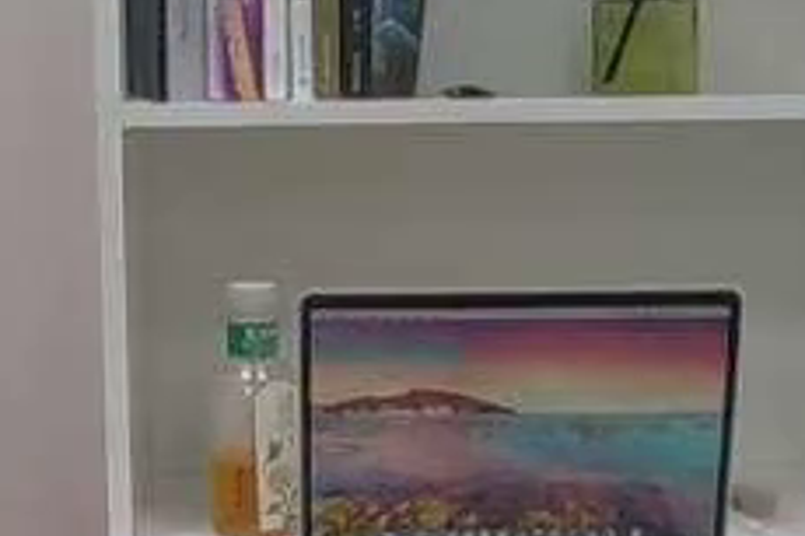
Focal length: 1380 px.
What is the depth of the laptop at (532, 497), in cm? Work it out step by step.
Actual size ≈ 29.4 cm
Opposite edges: (306, 497), (726, 497)
Size in the image = 726 − 306 = 420 px
Depth = focal length × actual size / size in the image = 1380 × 29.4 / 420 = 96.6 cm
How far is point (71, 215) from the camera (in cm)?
129.5
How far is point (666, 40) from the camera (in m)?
1.20
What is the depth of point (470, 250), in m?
1.29
